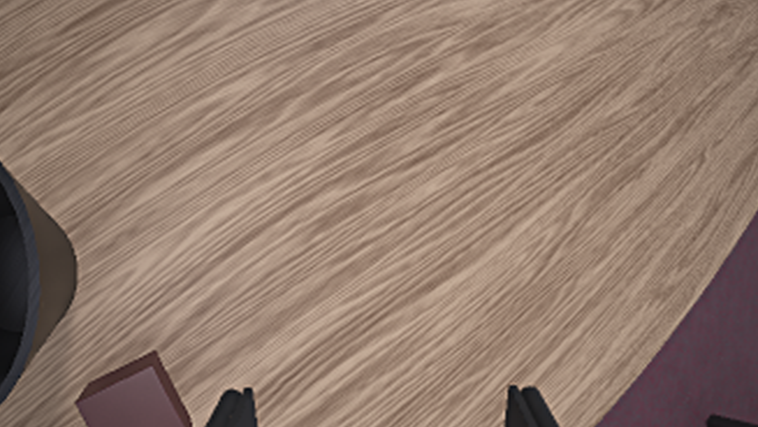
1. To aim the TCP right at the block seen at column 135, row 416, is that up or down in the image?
down
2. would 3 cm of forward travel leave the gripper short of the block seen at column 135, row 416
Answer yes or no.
Yes.
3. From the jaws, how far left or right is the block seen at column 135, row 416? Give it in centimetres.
left 9.8
